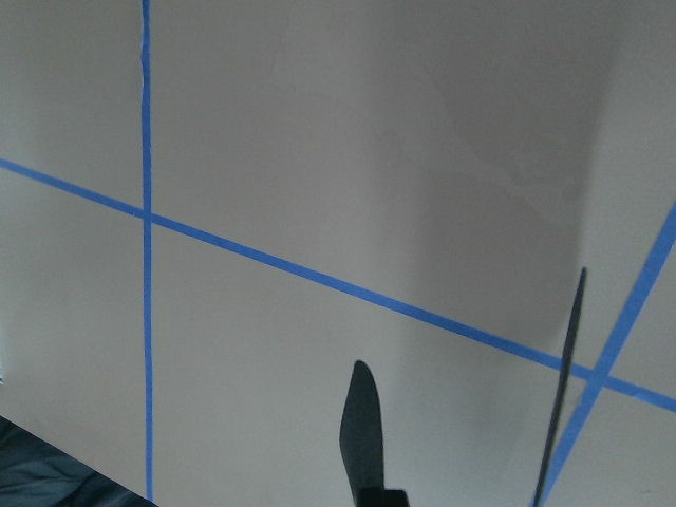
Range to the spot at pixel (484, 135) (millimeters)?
about 322 millimetres
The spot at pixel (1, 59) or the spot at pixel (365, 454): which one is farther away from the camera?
the spot at pixel (1, 59)
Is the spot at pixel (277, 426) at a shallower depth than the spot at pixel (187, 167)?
nope
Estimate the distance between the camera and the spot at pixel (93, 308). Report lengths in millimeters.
about 549 millimetres
